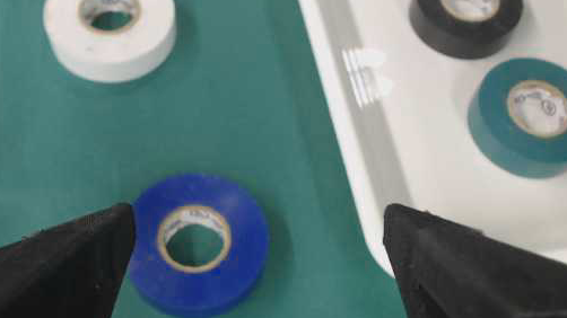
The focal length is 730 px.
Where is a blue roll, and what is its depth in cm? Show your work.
Position in the image: (208, 200)
Opposite edges: (194, 317), (204, 175)
Size in pixels = sqrt((204 - 194)^2 + (317 - 175)^2) = 142 px
Physical size ≈ 7.6 cm
Depth = focal length * physical size / size in pixels = 730 * 7.6 / 142 = 39.1 cm
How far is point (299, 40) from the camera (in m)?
0.452
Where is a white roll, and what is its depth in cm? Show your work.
Position in the image: (97, 52)
Opposite edges: (44, 22), (174, 22)
Size in pixels = 174 - 44 = 130 px
Physical size ≈ 7.5 cm
Depth = focal length * physical size / size in pixels = 730 * 7.5 / 130 = 42.1 cm
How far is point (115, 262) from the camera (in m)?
0.143
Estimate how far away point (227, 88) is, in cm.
43.3
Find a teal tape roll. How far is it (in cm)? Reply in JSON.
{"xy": [534, 120], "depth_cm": 42.3}
